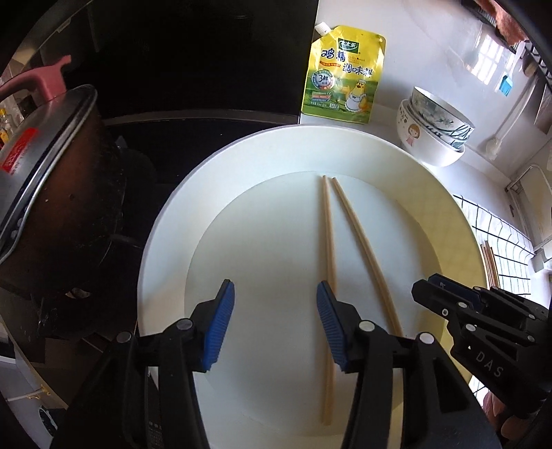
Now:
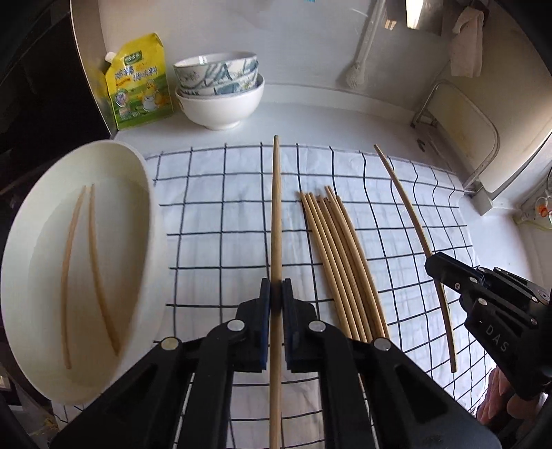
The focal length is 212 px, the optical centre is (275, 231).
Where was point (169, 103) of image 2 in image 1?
[369, 112]
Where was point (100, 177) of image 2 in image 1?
[348, 174]
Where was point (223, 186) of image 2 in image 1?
hidden
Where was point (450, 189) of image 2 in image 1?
[528, 251]
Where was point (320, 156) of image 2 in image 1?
[485, 217]
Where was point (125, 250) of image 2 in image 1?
[412, 275]
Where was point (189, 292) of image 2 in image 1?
hidden
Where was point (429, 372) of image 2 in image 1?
hidden
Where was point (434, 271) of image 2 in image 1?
moved
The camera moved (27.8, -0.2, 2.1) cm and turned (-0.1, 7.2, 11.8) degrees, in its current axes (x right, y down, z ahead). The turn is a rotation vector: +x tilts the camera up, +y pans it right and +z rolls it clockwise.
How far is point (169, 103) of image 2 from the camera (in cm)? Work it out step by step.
Match in image 1: (369, 112)
Lens distortion: too large to triangulate
Depth ≈ 30.3 cm
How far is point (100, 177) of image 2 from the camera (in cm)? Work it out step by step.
Match in image 1: (348, 174)
Lens distortion: too large to triangulate
Depth ≈ 20.8 cm
